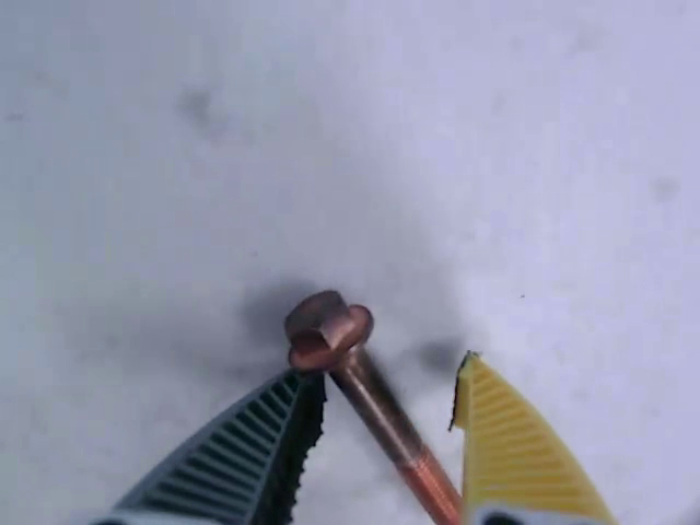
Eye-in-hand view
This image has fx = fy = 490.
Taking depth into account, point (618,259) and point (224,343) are 0.103 m apart.
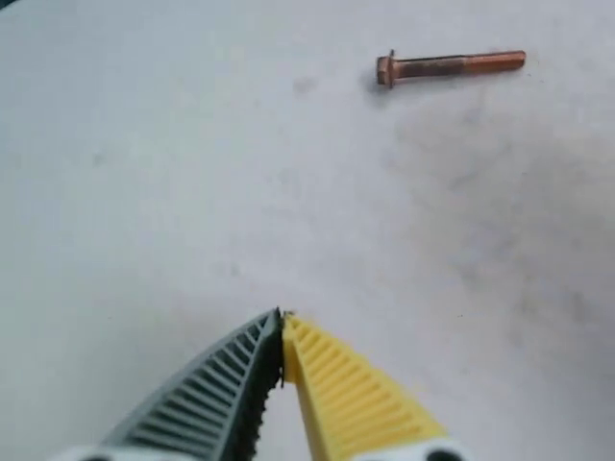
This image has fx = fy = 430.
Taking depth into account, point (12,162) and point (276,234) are 0.209 m apart.
